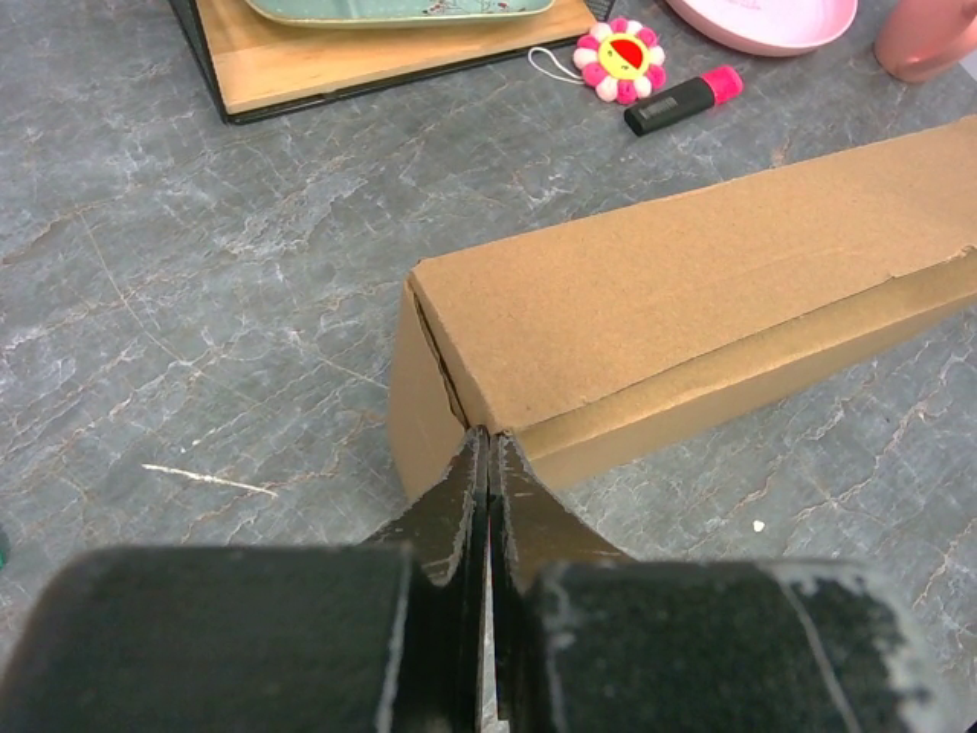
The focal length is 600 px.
After mirroring the image left-to-right, on which side of the gripper, left or right, would the flower charm sit? Answer: Left.
Which word, right or left, makes 'the flower charm is not to the ___ of the gripper' true from the camera's view? Answer: Left.
